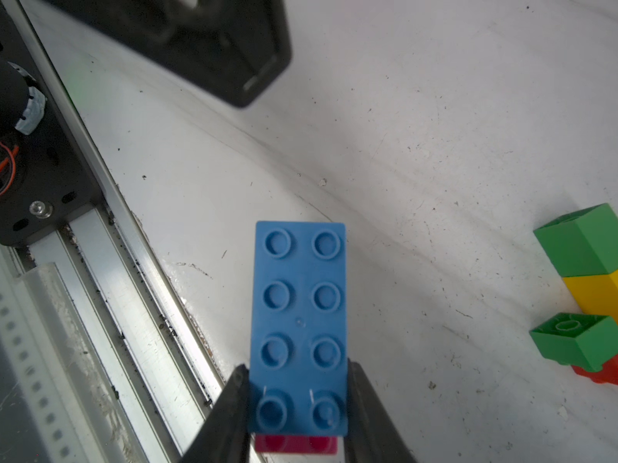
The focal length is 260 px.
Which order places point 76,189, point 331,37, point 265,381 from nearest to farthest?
point 265,381 → point 76,189 → point 331,37

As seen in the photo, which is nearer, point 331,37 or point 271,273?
point 271,273

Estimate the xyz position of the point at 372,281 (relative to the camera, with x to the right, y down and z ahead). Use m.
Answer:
(0.047, 0.035, 0.199)

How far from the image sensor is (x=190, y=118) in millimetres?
213

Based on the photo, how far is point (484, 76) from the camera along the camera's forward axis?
0.255 metres

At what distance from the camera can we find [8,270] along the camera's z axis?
173 millimetres

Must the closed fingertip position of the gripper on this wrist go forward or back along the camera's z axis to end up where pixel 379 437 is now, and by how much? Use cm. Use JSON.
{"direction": "back", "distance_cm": 3.2}

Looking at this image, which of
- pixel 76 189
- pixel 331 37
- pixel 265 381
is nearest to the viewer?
pixel 265 381

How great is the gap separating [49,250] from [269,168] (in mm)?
172

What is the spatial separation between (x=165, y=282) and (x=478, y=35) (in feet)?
1.173

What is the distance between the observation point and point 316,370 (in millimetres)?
84

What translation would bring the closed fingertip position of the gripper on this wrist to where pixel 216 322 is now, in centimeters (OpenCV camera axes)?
(-6.2, 0.9, 8.6)

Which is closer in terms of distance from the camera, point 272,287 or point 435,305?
point 272,287

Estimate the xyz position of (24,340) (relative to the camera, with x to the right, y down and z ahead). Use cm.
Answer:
(-19.1, 6.8, 16.5)

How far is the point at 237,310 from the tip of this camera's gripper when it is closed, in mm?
101

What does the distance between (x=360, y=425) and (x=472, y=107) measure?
0.888 ft

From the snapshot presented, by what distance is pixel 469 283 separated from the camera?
0.208m

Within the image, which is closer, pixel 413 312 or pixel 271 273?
pixel 271 273

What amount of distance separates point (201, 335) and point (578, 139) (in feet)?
1.186

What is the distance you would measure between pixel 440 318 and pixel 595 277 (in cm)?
11.0

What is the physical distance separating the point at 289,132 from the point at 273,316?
169 mm

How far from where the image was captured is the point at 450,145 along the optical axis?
0.768 ft

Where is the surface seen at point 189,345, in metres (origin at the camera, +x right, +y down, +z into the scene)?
(-0.084, 0.074, 0.177)

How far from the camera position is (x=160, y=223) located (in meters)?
0.192

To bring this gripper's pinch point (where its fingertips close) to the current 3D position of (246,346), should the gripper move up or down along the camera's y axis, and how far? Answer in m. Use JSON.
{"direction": "down", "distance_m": 0.024}

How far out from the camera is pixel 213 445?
0.061m

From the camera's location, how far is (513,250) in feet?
0.716
